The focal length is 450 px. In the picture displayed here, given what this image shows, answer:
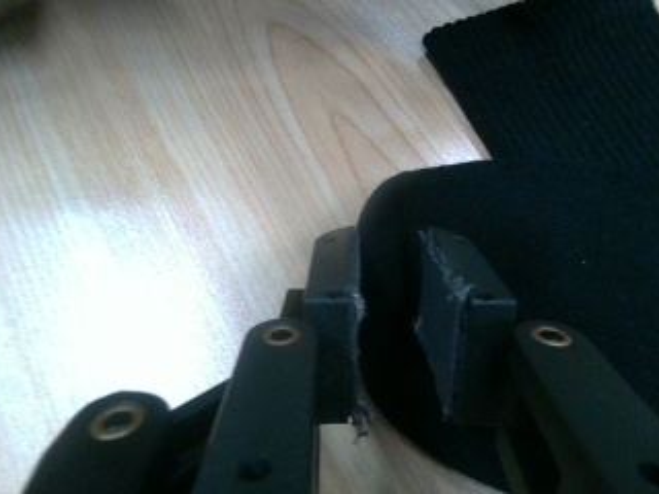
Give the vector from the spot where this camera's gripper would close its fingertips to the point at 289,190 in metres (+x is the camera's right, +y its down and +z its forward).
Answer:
(-0.024, -0.024, 0.010)

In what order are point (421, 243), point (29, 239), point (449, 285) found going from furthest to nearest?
point (29, 239)
point (421, 243)
point (449, 285)

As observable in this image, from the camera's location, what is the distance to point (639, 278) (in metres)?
0.110

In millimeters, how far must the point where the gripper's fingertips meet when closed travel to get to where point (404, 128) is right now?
46

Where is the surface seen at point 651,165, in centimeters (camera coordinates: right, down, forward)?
(9.0, -2.3, 12.1)

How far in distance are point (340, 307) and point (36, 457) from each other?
8.3 centimetres

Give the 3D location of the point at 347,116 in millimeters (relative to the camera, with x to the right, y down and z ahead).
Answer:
(5, -38, 130)

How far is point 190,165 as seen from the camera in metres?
0.125

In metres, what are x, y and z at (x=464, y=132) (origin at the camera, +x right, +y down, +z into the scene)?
(0.039, -0.033, 0.128)

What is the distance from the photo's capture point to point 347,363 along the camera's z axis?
2.89 inches

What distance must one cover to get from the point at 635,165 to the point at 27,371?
6.53 inches

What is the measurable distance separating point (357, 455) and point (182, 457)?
5.0 centimetres

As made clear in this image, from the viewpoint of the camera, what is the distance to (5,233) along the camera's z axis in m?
0.120

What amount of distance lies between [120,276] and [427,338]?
7.8cm

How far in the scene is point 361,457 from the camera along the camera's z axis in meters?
0.098

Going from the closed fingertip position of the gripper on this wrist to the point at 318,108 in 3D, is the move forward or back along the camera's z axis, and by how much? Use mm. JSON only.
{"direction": "forward", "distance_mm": 19}

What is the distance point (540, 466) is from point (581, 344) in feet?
0.062

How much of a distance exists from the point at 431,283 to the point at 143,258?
0.245 feet

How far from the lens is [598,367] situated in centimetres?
6.1

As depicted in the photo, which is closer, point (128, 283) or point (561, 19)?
point (128, 283)

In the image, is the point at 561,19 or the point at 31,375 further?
the point at 561,19

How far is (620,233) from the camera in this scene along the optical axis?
0.373 feet

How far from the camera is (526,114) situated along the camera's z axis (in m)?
0.127

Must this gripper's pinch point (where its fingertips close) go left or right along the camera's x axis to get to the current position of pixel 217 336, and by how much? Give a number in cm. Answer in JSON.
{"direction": "left", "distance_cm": 4.0}

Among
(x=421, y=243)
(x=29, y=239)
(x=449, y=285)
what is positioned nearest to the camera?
(x=449, y=285)

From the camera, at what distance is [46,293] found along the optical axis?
11.4 centimetres

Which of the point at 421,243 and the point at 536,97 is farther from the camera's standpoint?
the point at 536,97
